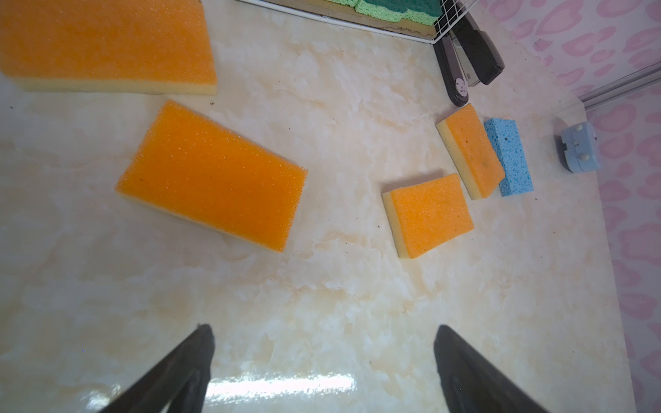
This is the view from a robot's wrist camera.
**If the gripper visits the orange sponge @ (198, 172) and then comes home, is the homeward part of the trip rightward as seen from the wrist camera?**
Yes.

**Reading this photo left to right like a line of text, which comes first, the blue sponge @ (501, 128) or the orange sponge @ (198, 172)?**
The orange sponge.

**If you ran a tape measure from the lens to each object, which of the orange sponge @ (198, 172) or the blue sponge @ (501, 128) would give the larger reading?**
The blue sponge.

